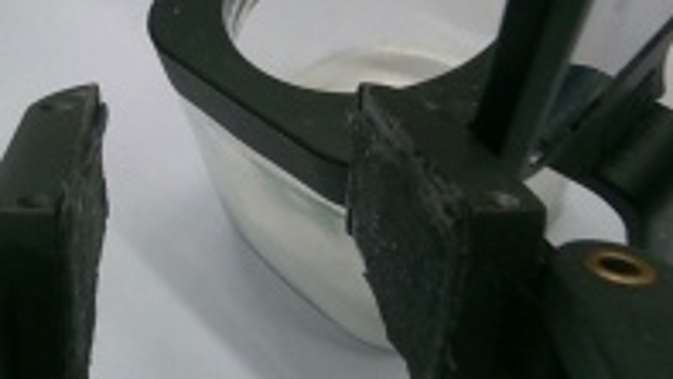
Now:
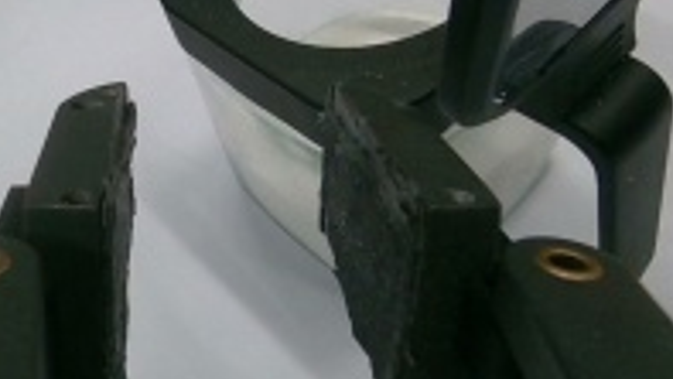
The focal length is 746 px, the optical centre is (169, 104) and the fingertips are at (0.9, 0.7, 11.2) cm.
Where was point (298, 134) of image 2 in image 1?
[299, 183]
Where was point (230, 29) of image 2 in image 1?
[223, 67]
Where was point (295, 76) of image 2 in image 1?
[293, 121]
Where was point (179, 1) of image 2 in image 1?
[171, 38]
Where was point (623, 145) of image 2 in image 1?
[654, 201]
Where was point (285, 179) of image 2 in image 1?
[285, 228]
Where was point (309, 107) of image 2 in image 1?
[310, 154]
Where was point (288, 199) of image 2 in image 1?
[288, 248]
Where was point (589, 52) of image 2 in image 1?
[621, 101]
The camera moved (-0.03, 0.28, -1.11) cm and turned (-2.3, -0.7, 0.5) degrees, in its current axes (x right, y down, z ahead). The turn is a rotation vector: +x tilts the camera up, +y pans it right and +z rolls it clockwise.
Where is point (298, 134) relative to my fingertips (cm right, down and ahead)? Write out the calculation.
Same point in image 1: (299, 183)
Lens distortion: small
Without the rotation = (299, 183) rotated by (2.3, 0.7, -0.5) degrees = (309, 152)
Disparity in y = 152 - 134 = 18 px
Pixels from centre = 152 - 104 = 48 px
Depth = (focal length * move down - pixels from centre * move ahead) / disparity = (746 * 0.28 - 48 * (-1.11)) / 18 = (208.88 - (-53.28)) / 18 = 262.16 / 18 = 14.6 cm
Right of the camera = (x - centre x) * depth / focal length = (298 - 169) * 14.6 / 746 = 2.5 cm
Down from the camera = (y - centre y) * depth / focal length = (134 - 104) * 14.6 / 746 = 0.6 cm
Offset = (right, down, depth) - fingertips = (2.5, 0.6, 14.6) - (0.9, 0.7, 11.2) = (1.6, -0.1, 3.4) cm
Between the fingers? no
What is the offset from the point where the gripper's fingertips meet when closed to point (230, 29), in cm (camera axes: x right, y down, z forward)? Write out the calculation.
Same point in image 1: (223, 67)
Lens distortion: small
Without the rotation = (223, 67) rotated by (2.3, 0.7, -0.5) degrees = (232, 36)
Disparity in y = 36 - 29 = 7 px, too small to triangulate
Depth ~ 15.0 cm
Right of the camera = (x - centre x) * depth / focal length = (230 - 169) * 15.0 / 746 = 1.2 cm
Down from the camera = (y - centre y) * depth / focal length = (29 - 104) * 15.0 / 746 = -1.5 cm
Offset = (right, down, depth) - fingertips = (1.2, -1.5, 15.0) - (0.9, 0.7, 11.2) = (0.3, -2.2, 3.8) cm
Between the fingers? no
